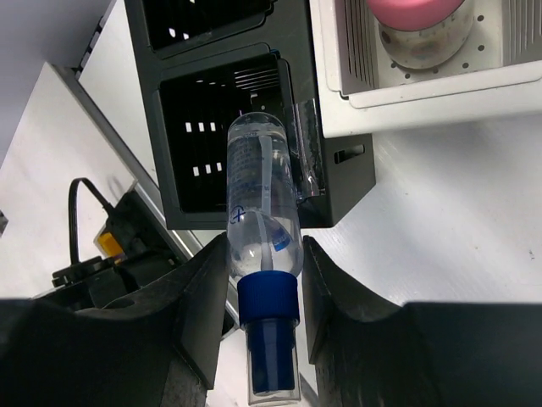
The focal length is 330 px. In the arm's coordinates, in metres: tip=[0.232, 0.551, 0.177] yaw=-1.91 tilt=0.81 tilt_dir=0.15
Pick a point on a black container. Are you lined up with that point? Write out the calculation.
Black container: at (217, 61)
Where the gripper would land if lowered straight down: (265, 243)
Offset right in the picture ~ -0.037 m
Offset up in the picture ~ 0.084 m
Picture right, in the arm's axes = (cos(yaw), sin(yaw)) = (cos(-1.91), sin(-1.91)) = (-0.333, -0.943)
Picture up, in the arm's axes = (-sin(yaw), cos(yaw)) = (0.943, -0.333)
Move = offset right * picture right + offset up * picture up = -0.037 * (-0.333, -0.943) + 0.084 * (0.943, -0.333) = (0.092, 0.007) m
Goal = tip + move = (0.232, 0.551) + (0.092, 0.007) = (0.324, 0.558) m
Length of the move = sqrt(0.092**2 + 0.007**2) = 0.092 m
Lined up (within 0.02 m)? 0.092 >= 0.02, so no
